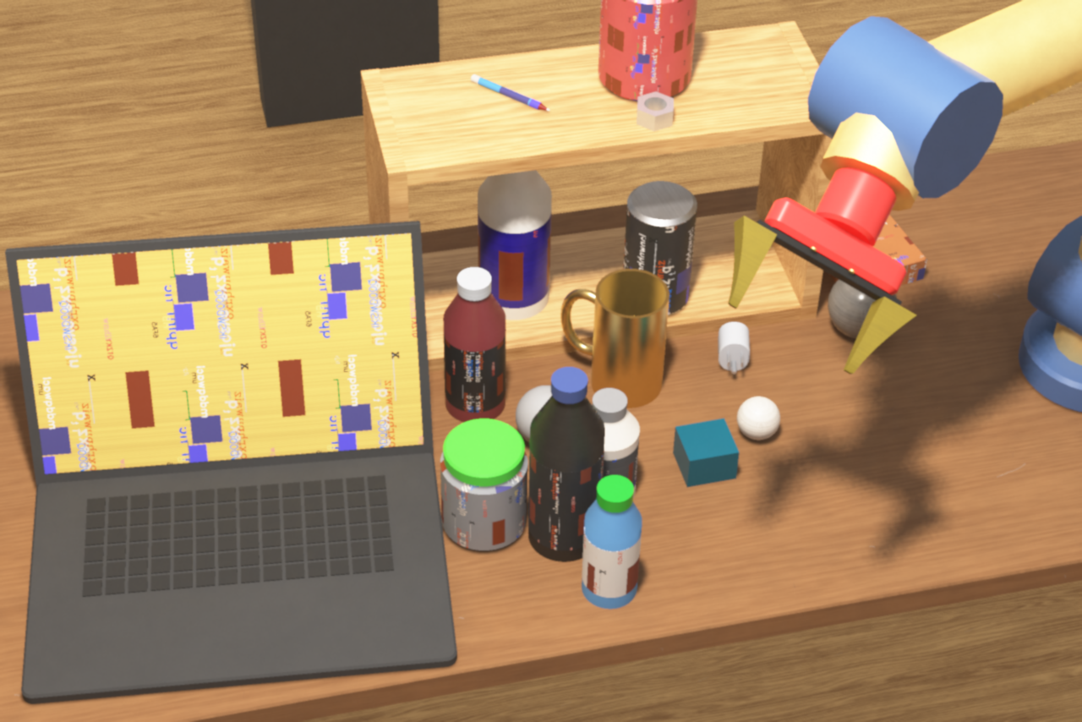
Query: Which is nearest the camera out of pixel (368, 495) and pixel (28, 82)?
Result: pixel (368, 495)
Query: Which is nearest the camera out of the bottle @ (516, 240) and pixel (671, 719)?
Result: bottle @ (516, 240)
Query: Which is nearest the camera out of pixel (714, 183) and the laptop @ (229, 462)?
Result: laptop @ (229, 462)
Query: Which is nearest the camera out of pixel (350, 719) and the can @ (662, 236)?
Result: can @ (662, 236)
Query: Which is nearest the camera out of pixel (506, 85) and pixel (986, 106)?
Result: pixel (986, 106)
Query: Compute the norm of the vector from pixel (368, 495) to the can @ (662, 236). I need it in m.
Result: 0.37
